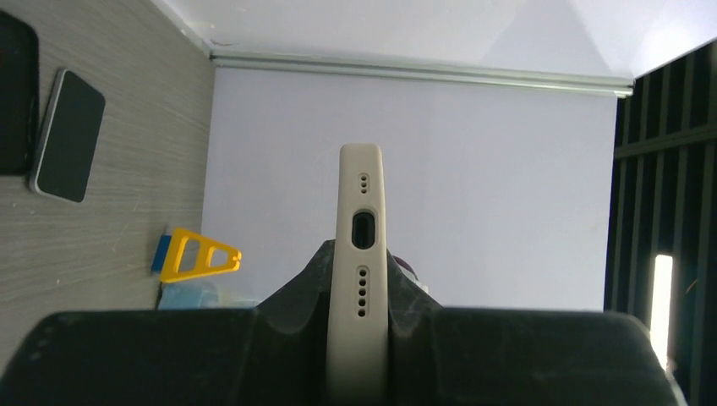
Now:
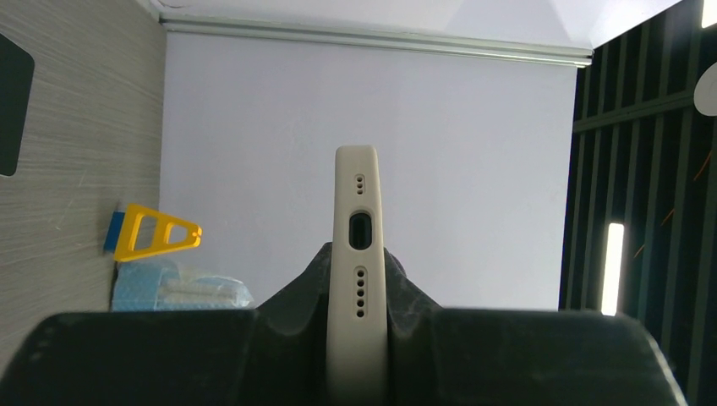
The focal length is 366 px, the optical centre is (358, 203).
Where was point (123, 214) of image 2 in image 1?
[169, 237]
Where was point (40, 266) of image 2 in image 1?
[97, 286]
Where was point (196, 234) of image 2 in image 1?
[236, 258]
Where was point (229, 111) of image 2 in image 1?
[269, 140]
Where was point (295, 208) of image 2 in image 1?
[329, 234]
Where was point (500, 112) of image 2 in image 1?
[537, 142]
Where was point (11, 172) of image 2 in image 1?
[80, 199]
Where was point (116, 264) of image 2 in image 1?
[161, 285]
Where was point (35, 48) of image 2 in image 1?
[107, 88]
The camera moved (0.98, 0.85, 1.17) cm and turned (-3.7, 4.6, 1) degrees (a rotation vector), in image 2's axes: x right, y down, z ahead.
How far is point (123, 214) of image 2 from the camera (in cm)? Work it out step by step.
Match in image 1: (169, 237)
Lens distortion: small
Corrected for the turn = (169, 237) rotated by (3.7, -4.6, -1) degrees = (131, 218)
Parallax in x = 131 - 123 = 8 px, too small to triangulate
Estimated depth ≈ 60.8 cm
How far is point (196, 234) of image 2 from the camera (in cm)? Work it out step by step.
Match in image 1: (236, 258)
Lens distortion: small
Corrected for the turn = (236, 258) rotated by (3.7, -4.6, -1) degrees = (204, 238)
Parallax in x = 204 - 196 = 8 px, too small to triangulate
Estimated depth ≈ 60.6 cm
